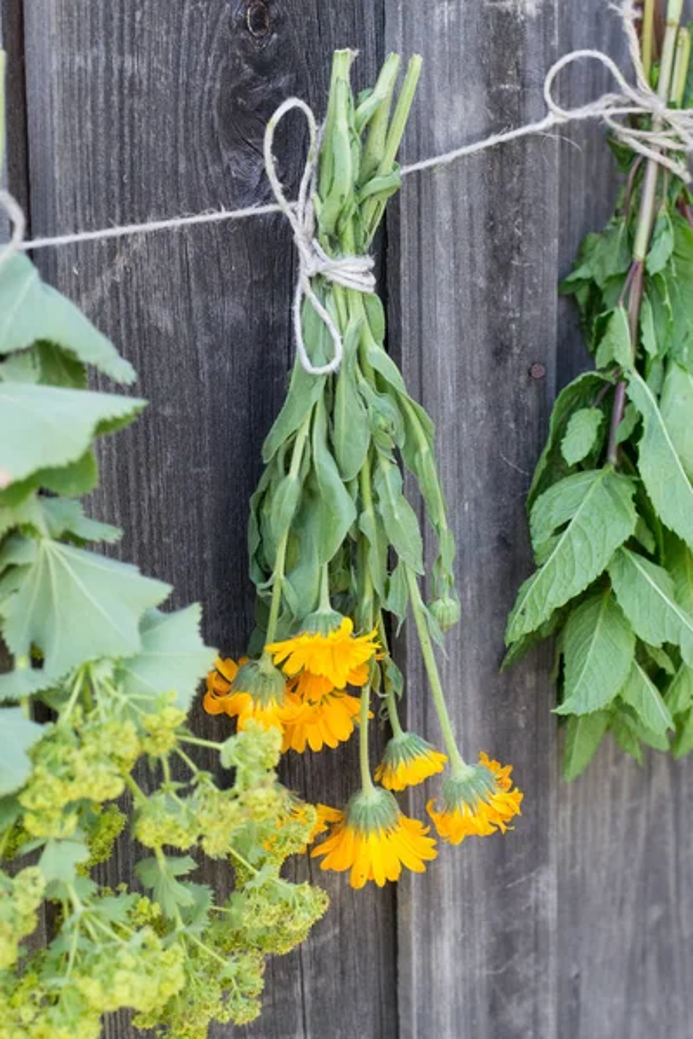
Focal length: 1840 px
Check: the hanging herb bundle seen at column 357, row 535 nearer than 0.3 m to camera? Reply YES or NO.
NO.
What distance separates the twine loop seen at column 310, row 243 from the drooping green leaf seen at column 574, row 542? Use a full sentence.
Measured in 3D, the distance from the twine loop seen at column 310, row 243 to the drooping green leaf seen at column 574, row 542 is 0.170 m.
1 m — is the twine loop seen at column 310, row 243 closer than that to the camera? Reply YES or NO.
YES.
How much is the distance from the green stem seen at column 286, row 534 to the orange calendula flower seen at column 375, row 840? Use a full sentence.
The green stem seen at column 286, row 534 and the orange calendula flower seen at column 375, row 840 sit about 0.128 m from each other.
